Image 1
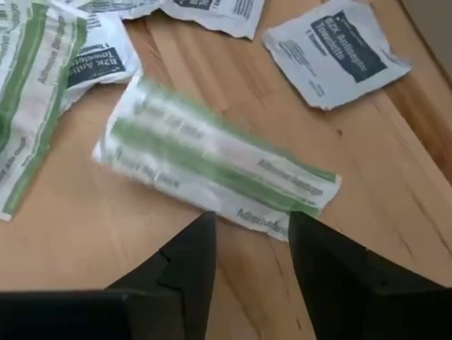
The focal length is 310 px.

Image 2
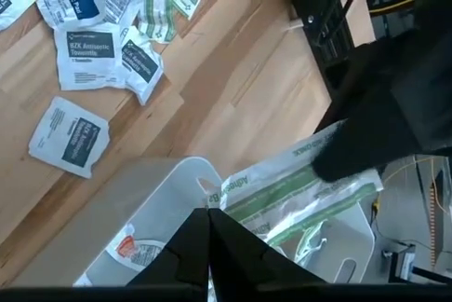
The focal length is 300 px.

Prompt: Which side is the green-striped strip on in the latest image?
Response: right

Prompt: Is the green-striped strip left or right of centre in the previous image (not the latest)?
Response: left

